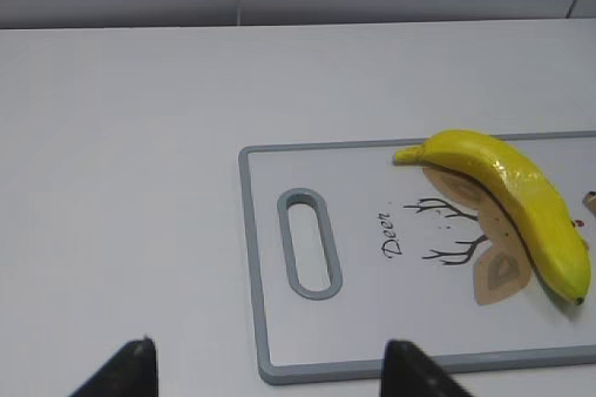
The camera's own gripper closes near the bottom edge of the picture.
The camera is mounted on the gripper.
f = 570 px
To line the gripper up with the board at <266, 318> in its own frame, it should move 3mm to the right and 123mm down.
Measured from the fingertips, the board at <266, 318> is 279mm away.
